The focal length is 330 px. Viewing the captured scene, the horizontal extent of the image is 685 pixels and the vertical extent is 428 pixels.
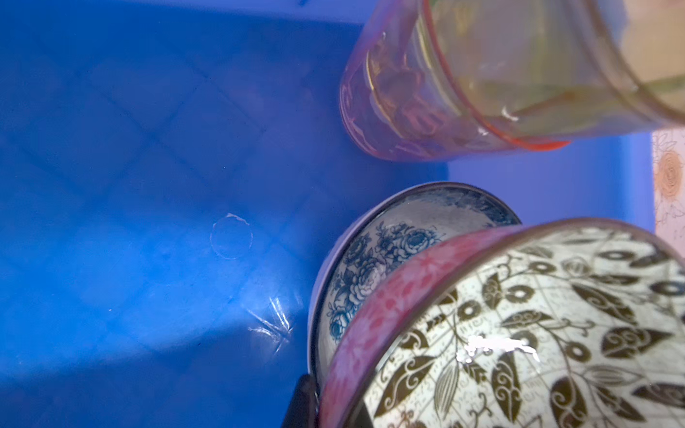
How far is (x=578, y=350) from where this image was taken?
120 millimetres

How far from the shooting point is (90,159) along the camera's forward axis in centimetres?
13.6

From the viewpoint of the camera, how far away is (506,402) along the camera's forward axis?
0.13 m

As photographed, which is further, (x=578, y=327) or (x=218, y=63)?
(x=218, y=63)

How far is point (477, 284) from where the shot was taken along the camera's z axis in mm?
120

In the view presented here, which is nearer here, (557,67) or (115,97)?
(557,67)

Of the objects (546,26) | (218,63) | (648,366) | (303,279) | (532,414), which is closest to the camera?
(546,26)

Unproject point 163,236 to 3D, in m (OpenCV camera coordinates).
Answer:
(-0.084, 0.009, 0.148)

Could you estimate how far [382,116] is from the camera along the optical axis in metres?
0.14

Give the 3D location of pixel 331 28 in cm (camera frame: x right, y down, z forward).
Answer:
(-0.7, -9.5, 17.6)

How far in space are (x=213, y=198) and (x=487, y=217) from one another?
0.13 m

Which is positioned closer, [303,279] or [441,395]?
[441,395]

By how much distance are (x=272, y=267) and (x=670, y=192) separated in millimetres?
390

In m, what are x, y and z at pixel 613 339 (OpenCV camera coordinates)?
(0.088, 0.038, 0.112)

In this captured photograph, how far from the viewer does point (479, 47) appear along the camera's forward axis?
0.268 feet

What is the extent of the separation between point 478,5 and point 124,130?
5.68 inches

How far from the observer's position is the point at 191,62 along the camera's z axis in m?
0.15

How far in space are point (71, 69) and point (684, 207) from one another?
50.2cm

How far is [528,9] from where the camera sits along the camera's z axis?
68 millimetres

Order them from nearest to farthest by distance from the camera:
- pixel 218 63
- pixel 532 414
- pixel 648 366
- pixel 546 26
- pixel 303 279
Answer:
pixel 546 26, pixel 648 366, pixel 532 414, pixel 218 63, pixel 303 279

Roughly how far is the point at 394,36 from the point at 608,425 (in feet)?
0.47

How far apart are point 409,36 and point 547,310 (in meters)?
0.10

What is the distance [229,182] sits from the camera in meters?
0.16
